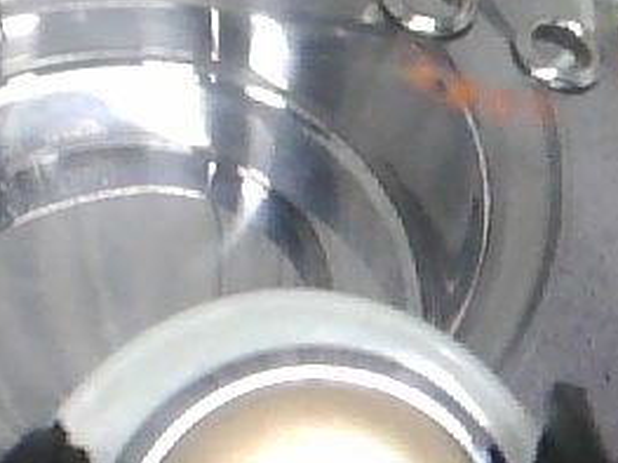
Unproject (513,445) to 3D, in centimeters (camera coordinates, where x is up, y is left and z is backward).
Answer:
(-2.3, -2.2, -12.1)

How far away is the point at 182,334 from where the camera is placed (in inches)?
5.03

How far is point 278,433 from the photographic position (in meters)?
0.115

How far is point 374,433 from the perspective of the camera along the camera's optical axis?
0.115 meters

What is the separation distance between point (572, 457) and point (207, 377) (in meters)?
0.038

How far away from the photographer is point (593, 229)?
442mm

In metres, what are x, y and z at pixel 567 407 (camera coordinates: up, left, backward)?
(-0.018, -0.027, -0.117)

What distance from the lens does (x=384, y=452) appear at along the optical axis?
11.5cm

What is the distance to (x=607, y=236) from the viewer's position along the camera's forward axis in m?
0.441

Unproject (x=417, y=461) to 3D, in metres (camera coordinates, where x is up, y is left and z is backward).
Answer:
(-0.023, -0.011, -0.114)

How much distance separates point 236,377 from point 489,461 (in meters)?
0.027

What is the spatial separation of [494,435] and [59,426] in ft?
0.147

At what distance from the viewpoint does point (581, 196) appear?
45.1 cm

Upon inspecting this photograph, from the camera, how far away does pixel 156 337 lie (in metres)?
0.128

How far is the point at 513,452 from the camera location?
120 millimetres
